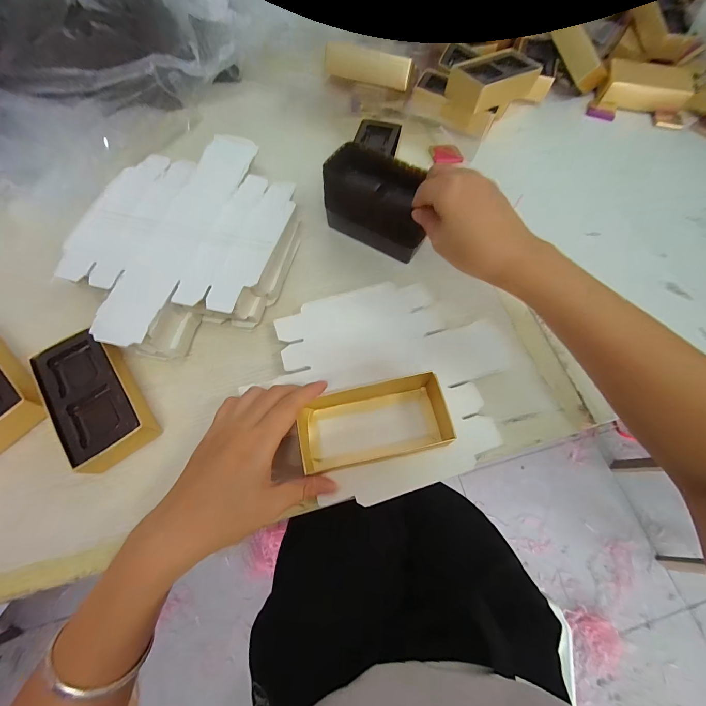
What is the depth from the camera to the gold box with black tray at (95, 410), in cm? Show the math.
Opposite edges: (61, 340), (123, 459)
Real span across the line of sight: about 11.5 cm
Apparent span = sqrt((123 - 61)^2 + (459 - 340)^2) = 134 px
Focal length: about 320 px
Depth = focal length * real span / apparent span = 320 * 11.5 / 134 = 27.5 cm
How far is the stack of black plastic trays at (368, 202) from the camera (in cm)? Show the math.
Opposite edges: (323, 192), (424, 232)
Real span across the line of sight: about 11.8 cm
Apparent span = sqrt((424 - 323)^2 + (232 - 192)^2) = 109 px
Depth = focal length * real span / apparent span = 320 * 11.8 / 109 = 34.6 cm
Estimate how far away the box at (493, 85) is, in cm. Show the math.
Opposite edges: (444, 97), (541, 68)
Real span across the line of sight: about 13.2 cm
Apparent span = sqrt((541 - 444)^2 + (97 - 68)^2) = 101 px
Depth = focal length * real span / apparent span = 320 * 13.2 / 101 = 41.8 cm
